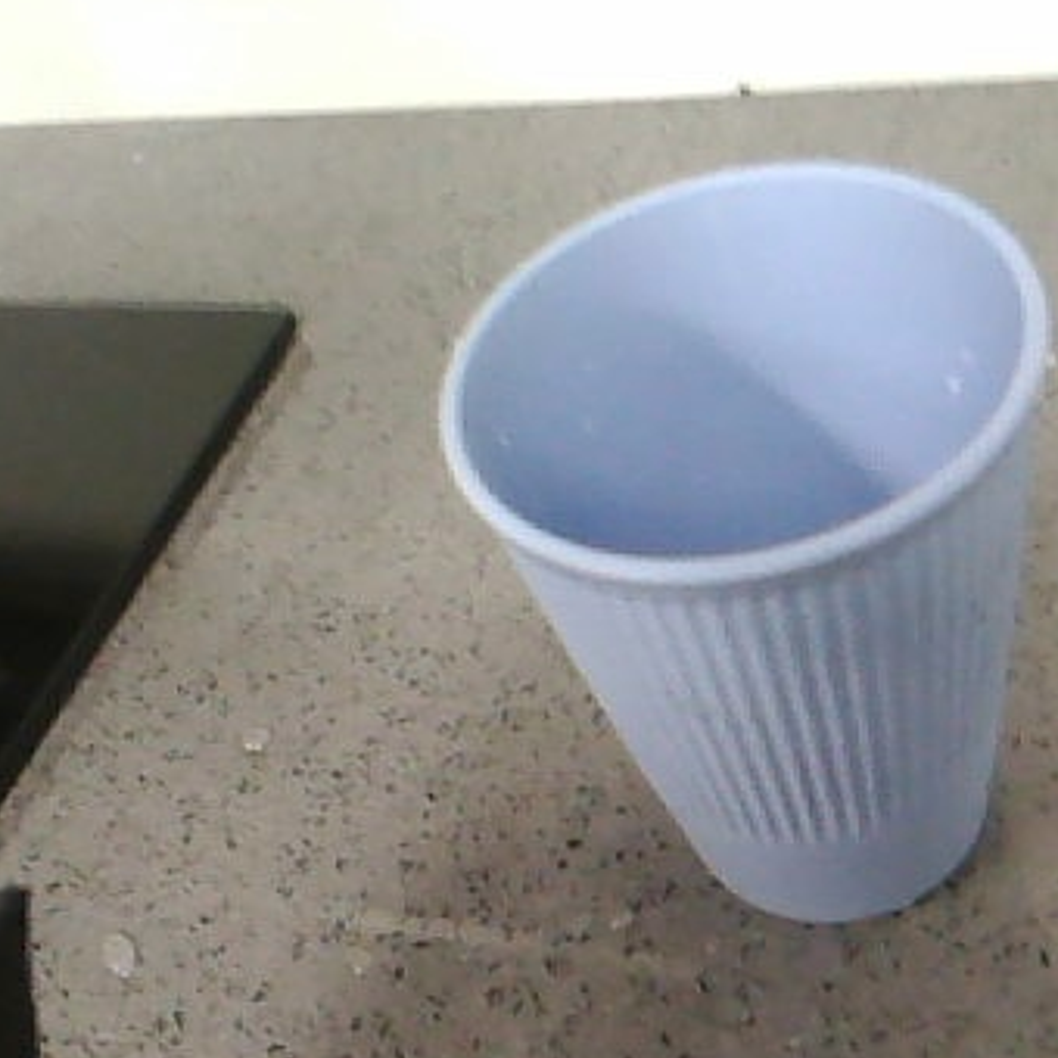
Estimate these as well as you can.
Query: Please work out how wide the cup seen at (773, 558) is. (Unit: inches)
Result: The breadth of the cup seen at (773, 558) is about 3.0 in.
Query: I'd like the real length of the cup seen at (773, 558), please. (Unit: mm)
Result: The estimated length of the cup seen at (773, 558) is 108 mm.
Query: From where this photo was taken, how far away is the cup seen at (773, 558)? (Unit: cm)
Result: The distance from the camera to the cup seen at (773, 558) is 17.9 cm.
